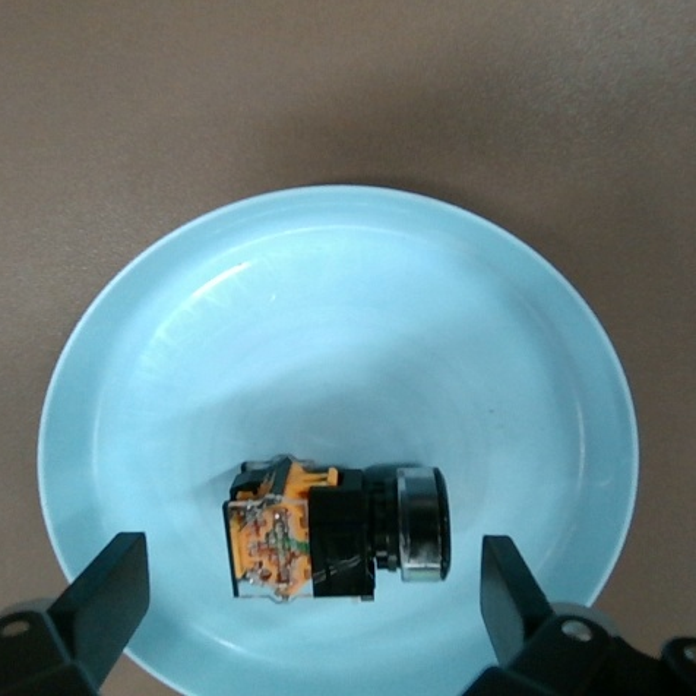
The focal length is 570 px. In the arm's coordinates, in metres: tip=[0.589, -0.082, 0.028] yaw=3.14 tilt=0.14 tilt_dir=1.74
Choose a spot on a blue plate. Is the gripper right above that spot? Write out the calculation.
Blue plate: pixel (315, 287)
Spot straight below the gripper: (314, 559)
Error right in the image ~ 0.002 m
Error up in the image ~ 0.078 m
Image right, in the arm's axes = (cos(yaw), sin(yaw)) = (cos(3.14), sin(3.14)) = (-1.000, 0.002)
Image up, in the arm's axes = (-sin(yaw), cos(yaw)) = (-0.002, -1.000)
Move = error right * image right + error up * image up = 0.002 * (-1.000, 0.002) + 0.078 * (-0.002, -1.000) = (-0.002, -0.078) m
Goal = tip + move = (0.589, -0.082) + (-0.002, -0.078) = (0.587, -0.160) m
Distance to move = sqrt((-0.002)**2 + (-0.078)**2) = 0.078 m
Lined up (within 0.02 m)? 0.078 >= 0.02, so no
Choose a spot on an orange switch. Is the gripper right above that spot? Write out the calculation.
Orange switch: pixel (334, 530)
Spot straight below the gripper: (314, 559)
Error right in the image ~ 0.006 m
Error up in the image ~ 0.009 m
Image right, in the arm's axes = (cos(yaw), sin(yaw)) = (cos(3.14), sin(3.14)) = (-1.000, 0.002)
Image up, in the arm's axes = (-sin(yaw), cos(yaw)) = (-0.002, -1.000)
Move = error right * image right + error up * image up = 0.006 * (-1.000, 0.002) + 0.009 * (-0.002, -1.000) = (-0.006, -0.009) m
Goal = tip + move = (0.589, -0.082) + (-0.006, -0.009) = (0.583, -0.091) m
Distance to move = sqrt((-0.006)**2 + (-0.009)**2) = 0.011 m
Lined up (within 0.02 m)? 0.011 < 0.02, so yes
